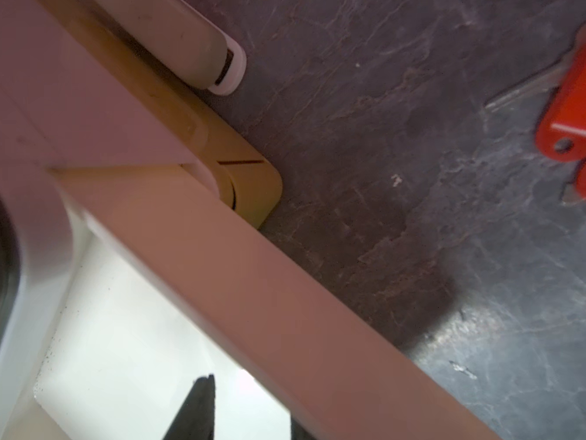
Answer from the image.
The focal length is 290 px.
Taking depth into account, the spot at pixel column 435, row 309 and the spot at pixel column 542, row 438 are 8 centimeters apart.
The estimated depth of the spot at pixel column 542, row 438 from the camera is 17 centimeters.
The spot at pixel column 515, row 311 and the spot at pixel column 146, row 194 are 18 centimeters apart.
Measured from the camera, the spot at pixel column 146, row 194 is 8 centimeters away.
